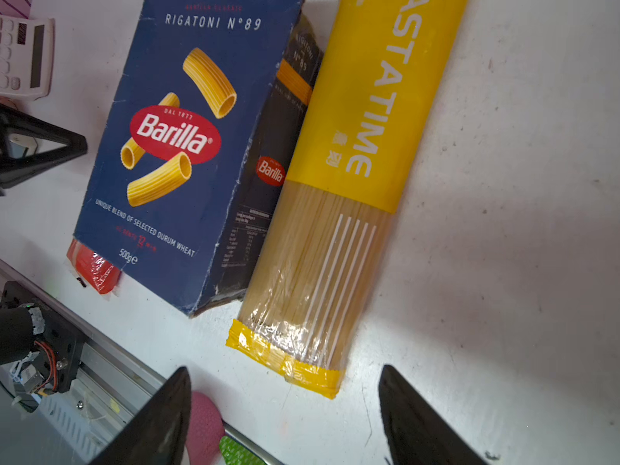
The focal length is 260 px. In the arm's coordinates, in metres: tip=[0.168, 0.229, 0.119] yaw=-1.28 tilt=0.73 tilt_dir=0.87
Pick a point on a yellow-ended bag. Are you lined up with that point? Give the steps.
Yellow-ended bag: pixel (346, 202)
Spot straight below the gripper: (335, 328)
Error right in the picture ≈ 0.011 m
Error up in the picture ≈ 0.078 m
Picture right, in the arm's axes = (cos(yaw), sin(yaw)) = (cos(-1.28), sin(-1.28)) = (0.287, -0.958)
Picture up, in the arm's axes = (-sin(yaw), cos(yaw)) = (0.958, 0.287)
Move = error right * picture right + error up * picture up = 0.011 * (0.287, -0.958) + 0.078 * (0.958, 0.287) = (0.078, 0.012) m
Target = tip + move = (0.168, 0.229) + (0.078, 0.012) = (0.246, 0.241) m
Distance to move = sqrt(0.078^2 + 0.012^2) = 0.079 m
Lined up (within 0.02 m)? 0.079 >= 0.02, so no
